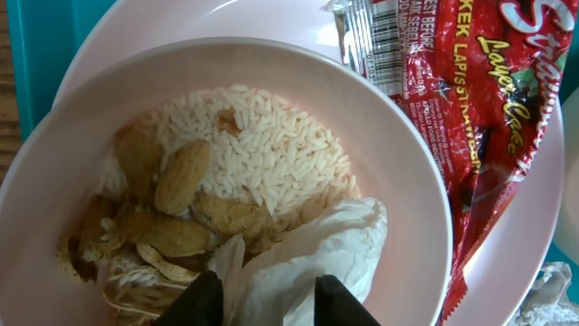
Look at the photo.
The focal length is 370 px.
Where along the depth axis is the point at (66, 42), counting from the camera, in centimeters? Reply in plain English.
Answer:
The point at (66, 42) has a depth from the camera of 12 centimeters.
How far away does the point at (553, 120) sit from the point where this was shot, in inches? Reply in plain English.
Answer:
The distance from the camera to the point at (553, 120) is 5 inches.
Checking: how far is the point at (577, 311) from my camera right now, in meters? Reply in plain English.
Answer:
The camera sees the point at (577, 311) at a depth of 0.15 meters.
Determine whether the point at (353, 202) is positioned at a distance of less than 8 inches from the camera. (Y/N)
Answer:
Y.
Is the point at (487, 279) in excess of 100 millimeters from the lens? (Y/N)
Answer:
Y.
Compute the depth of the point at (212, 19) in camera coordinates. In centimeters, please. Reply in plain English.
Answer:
In camera coordinates, the point at (212, 19) has a depth of 12 centimeters.
